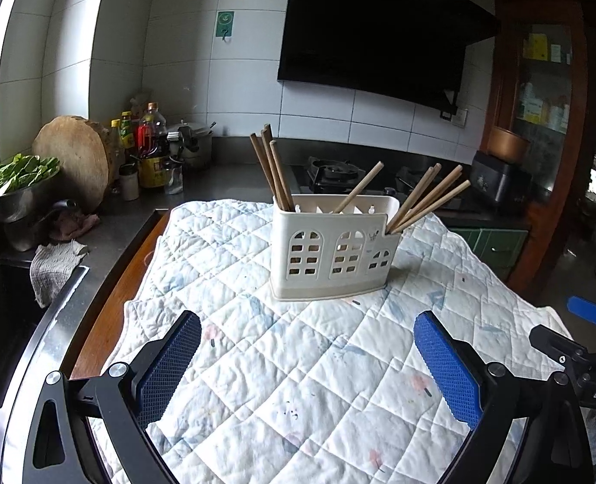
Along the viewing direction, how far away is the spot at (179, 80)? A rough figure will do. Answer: Approx. 92 cm
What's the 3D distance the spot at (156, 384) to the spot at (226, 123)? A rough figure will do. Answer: Approx. 118 cm
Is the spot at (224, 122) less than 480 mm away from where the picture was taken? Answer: No
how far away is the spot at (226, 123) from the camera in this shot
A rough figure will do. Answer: Approx. 107 cm
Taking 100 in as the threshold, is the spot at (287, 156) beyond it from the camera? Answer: No
